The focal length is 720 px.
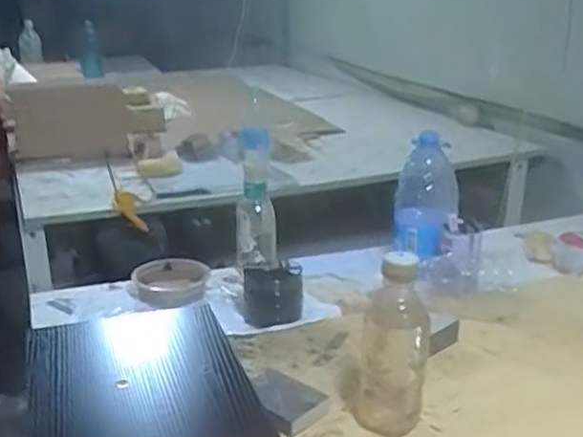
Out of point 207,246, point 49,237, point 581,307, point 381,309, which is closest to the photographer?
point 381,309

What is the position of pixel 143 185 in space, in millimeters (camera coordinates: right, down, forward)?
(-356, -78, 1713)

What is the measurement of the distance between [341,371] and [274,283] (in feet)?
0.606

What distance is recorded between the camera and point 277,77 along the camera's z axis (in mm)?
2889

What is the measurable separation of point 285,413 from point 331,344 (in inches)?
8.02

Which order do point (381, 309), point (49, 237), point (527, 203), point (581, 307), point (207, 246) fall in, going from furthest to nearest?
point (527, 203)
point (207, 246)
point (49, 237)
point (581, 307)
point (381, 309)

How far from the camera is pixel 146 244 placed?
1.730m

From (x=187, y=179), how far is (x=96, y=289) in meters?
0.614

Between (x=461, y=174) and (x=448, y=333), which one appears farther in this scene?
(x=461, y=174)

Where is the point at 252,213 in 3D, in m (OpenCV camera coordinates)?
(-0.065, -0.008, 1.193)

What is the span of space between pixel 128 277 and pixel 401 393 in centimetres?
59.9

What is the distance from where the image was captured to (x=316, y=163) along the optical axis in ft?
6.111

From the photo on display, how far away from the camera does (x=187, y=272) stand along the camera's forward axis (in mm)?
1234

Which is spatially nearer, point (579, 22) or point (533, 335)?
point (533, 335)

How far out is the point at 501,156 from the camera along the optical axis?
1.896 m

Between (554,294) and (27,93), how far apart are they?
1.595 metres

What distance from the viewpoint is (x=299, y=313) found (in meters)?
1.046

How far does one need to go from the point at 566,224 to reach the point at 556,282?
0.744 feet

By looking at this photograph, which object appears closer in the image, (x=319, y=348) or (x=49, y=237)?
(x=319, y=348)

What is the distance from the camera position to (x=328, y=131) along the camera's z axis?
208.5 centimetres

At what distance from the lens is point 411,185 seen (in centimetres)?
121.3

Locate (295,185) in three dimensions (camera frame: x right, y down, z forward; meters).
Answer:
(0.009, -0.078, 1.735)

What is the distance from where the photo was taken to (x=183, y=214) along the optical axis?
1681 millimetres
